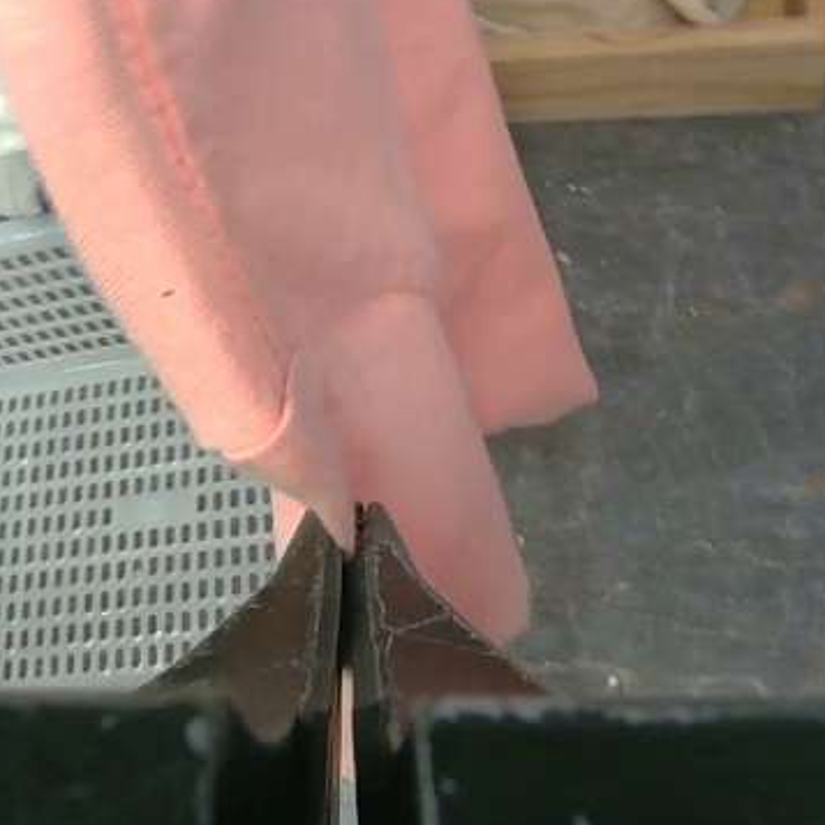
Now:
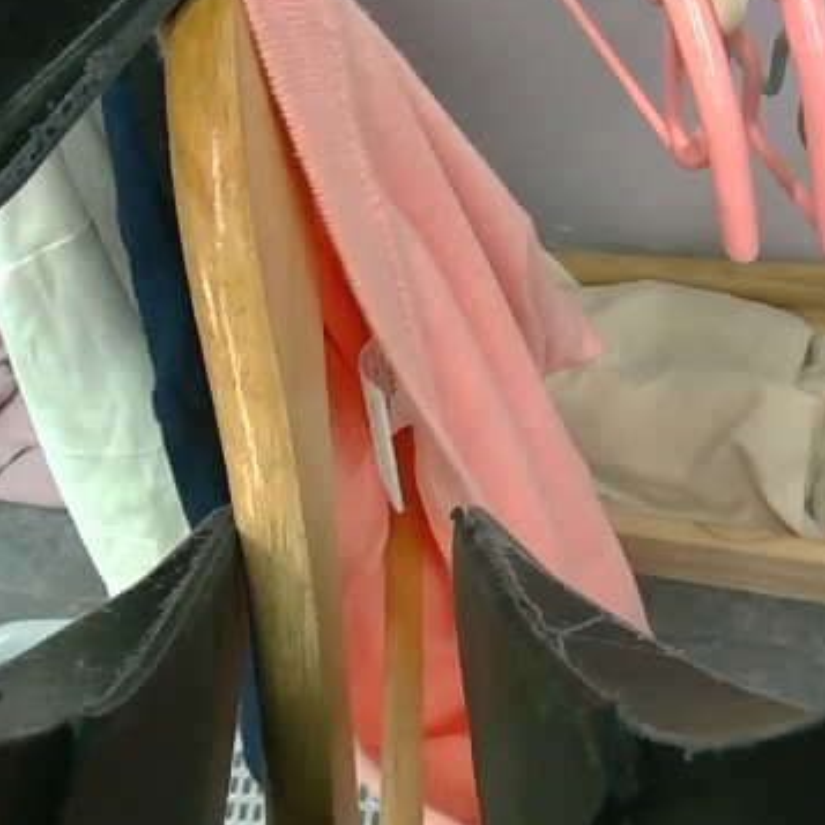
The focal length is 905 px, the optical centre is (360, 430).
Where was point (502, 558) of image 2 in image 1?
on the gripper
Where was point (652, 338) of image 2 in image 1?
out of view
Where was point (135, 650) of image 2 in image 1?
on the gripper
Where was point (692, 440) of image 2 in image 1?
out of view
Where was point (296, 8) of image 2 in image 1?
out of view
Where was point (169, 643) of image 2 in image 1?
on the gripper
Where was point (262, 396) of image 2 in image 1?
out of view
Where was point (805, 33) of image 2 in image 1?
out of view
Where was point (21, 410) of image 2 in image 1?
out of view
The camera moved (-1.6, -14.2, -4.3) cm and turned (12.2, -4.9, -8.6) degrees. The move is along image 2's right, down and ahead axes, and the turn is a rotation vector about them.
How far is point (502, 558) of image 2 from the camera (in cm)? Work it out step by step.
Match in image 1: it moves with the camera, so can't triangulate
Depth ~ 12.2 cm
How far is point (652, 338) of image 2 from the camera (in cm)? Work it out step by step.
Match in image 1: out of view, so can't triangulate
Depth ~ 61.4 cm
